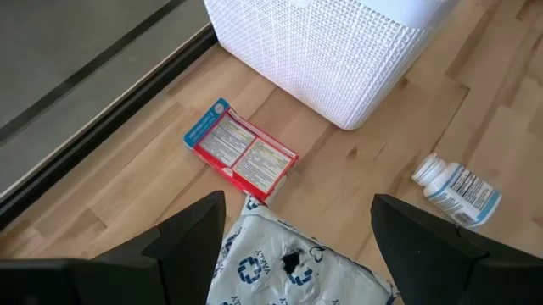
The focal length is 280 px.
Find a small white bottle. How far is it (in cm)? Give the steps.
Position in the image: (462, 195)
Opposite edges: (441, 209), (468, 171)
Size in pixels = √((468 - 441)² + (209 - 171)²) = 47 px
Physical size ≈ 5.3 cm
Distance = focal length × physical size / size in pixels = 280 × 5.3 / 47 = 31.6 cm
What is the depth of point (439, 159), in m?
0.332
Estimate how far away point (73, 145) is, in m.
0.366
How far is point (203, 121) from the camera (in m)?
0.346
